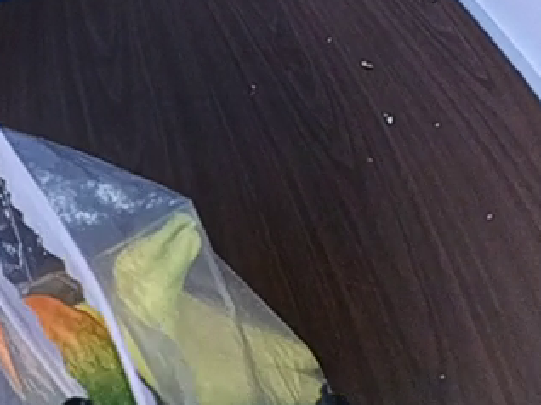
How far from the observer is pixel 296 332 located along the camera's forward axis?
1.458 ft

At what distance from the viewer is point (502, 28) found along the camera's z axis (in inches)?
25.07

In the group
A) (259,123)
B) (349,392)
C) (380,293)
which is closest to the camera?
(349,392)

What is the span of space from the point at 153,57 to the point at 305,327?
1.116 feet

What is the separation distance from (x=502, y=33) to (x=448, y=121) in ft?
0.562

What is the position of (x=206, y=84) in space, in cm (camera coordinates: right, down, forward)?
(-6.6, -12.2, 58.6)

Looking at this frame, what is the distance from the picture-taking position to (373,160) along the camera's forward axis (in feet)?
1.748

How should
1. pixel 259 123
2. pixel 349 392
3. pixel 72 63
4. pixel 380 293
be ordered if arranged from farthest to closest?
1. pixel 72 63
2. pixel 259 123
3. pixel 380 293
4. pixel 349 392

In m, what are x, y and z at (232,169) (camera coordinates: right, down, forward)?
(-0.035, -0.030, 0.527)

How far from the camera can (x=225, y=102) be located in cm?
57.1

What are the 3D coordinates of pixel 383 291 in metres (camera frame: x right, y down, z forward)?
(0.092, 0.073, 0.462)

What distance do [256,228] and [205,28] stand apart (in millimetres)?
269

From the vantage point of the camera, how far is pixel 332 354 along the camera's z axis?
43.5 cm

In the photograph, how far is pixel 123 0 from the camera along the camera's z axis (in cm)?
66.5

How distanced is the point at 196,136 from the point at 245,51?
0.128m

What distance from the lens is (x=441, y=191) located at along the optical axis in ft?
1.688

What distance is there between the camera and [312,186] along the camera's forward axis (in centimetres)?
51.8

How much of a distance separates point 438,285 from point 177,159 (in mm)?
259

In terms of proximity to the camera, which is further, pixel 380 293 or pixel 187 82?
pixel 187 82

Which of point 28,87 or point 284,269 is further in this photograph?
point 28,87

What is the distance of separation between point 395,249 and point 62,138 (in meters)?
0.334

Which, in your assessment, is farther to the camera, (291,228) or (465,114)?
(465,114)

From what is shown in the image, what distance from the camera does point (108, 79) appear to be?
59.0 cm
